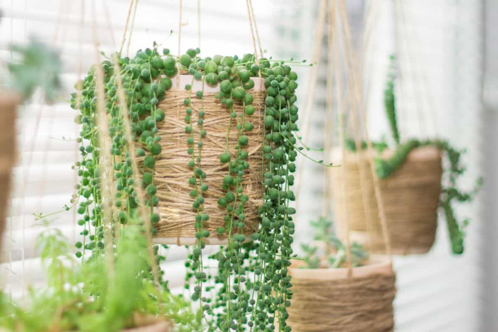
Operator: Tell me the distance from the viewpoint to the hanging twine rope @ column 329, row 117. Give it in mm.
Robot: 730 mm
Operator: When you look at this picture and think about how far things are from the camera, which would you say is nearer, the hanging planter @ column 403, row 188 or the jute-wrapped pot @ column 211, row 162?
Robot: the jute-wrapped pot
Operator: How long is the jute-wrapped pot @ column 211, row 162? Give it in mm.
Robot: 107 mm
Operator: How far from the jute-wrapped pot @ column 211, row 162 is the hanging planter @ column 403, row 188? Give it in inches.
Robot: 11.0 in
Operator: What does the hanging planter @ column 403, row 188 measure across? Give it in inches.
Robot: 5.4 in
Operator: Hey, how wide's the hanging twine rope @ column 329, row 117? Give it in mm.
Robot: 4 mm
